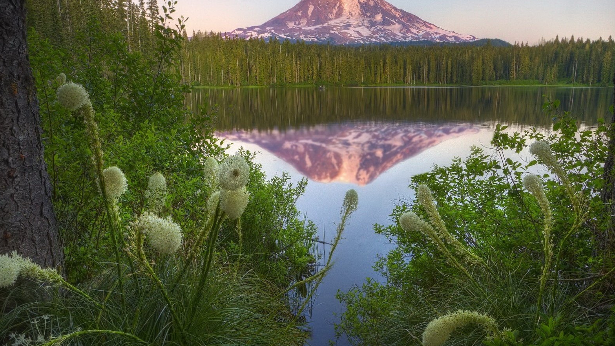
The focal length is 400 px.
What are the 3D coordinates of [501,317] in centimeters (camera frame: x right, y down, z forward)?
(141, 105, 279)

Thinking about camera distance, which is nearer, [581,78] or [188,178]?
[188,178]

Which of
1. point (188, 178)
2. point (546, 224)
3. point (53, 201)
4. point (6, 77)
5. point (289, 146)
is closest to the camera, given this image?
point (546, 224)

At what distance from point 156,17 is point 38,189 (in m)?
5.02

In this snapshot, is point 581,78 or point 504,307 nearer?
point 504,307

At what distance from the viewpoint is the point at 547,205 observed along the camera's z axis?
2101 mm

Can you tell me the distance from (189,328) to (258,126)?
19.2 meters

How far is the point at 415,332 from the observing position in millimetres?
3283

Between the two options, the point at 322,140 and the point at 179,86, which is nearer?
the point at 179,86

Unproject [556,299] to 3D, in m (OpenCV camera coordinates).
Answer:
(1.96, 1.00, 3.01)

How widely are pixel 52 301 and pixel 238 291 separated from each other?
4.35 ft

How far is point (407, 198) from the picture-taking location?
296 inches

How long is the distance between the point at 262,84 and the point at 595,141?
254 feet

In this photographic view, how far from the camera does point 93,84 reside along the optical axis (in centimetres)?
591

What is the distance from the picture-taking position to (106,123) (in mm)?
4513

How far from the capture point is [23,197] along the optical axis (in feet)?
8.50

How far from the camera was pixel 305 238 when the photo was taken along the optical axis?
648cm

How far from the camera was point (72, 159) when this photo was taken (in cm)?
408

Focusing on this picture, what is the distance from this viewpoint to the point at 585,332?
188 cm

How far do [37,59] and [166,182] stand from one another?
196cm

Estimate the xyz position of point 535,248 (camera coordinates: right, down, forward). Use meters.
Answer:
(2.29, 0.75, 3.84)

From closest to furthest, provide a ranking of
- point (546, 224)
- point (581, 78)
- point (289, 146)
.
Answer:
point (546, 224) < point (289, 146) < point (581, 78)

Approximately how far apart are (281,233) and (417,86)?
7295 centimetres
